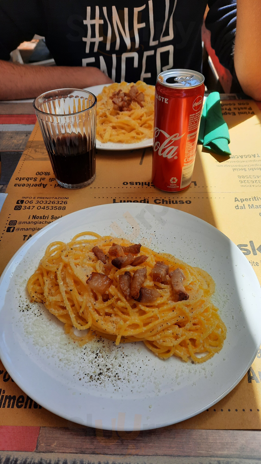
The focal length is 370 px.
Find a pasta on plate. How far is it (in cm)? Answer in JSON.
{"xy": [129, 296], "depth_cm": 32.9}
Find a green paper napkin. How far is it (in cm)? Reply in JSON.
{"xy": [214, 127], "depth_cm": 55.0}
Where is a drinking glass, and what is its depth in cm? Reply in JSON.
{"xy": [68, 134], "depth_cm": 44.7}
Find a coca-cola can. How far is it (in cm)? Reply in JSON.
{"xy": [176, 127], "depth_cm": 41.0}
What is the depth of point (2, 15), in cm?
68.6
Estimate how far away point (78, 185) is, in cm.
48.4
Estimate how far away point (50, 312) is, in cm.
33.6
